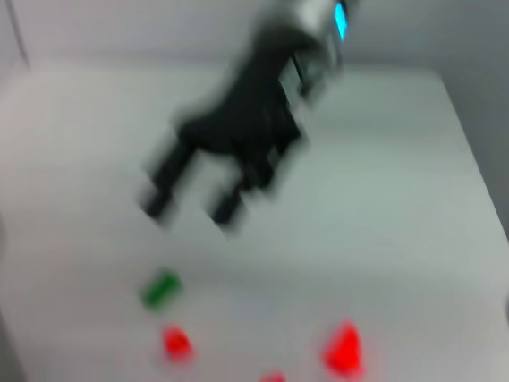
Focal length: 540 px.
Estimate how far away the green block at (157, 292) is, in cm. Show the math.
True size ≈ 3.8 cm
Opposite edges: (145, 305), (176, 274)
Size in the image = √((176 - 145)² + (305 - 274)²) = 44 px
Distance = focal length × true size / size in the image = 540 × 3.8 / 44 = 46.6 cm
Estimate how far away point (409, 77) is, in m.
0.796
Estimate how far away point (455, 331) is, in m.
0.430
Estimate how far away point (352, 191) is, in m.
0.575
